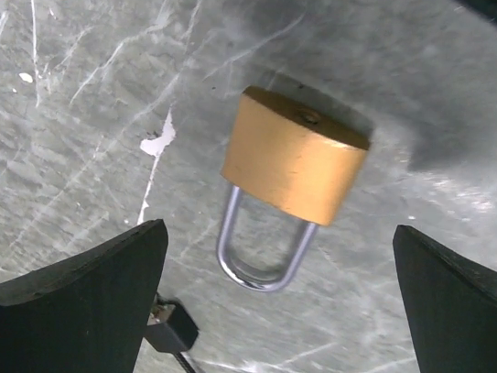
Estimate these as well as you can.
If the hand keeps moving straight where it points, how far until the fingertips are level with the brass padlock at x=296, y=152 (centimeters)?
About 3.1cm.

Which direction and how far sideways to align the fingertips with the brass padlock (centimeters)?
Right 0.6cm.

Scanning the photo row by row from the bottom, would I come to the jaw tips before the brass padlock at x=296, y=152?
Yes.

